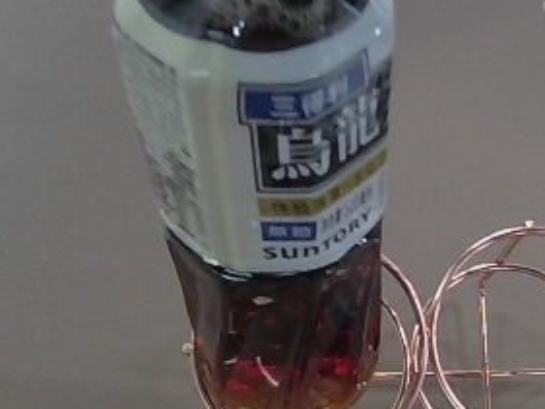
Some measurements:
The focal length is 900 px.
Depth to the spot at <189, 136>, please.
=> 21.5 cm, roughly.
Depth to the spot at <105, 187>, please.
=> 47.3 cm, roughly.
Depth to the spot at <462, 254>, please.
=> 46.8 cm, roughly.
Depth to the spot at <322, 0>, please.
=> 19.9 cm, roughly.
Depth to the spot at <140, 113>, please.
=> 22.7 cm, roughly.
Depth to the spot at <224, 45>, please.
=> 19.8 cm, roughly.
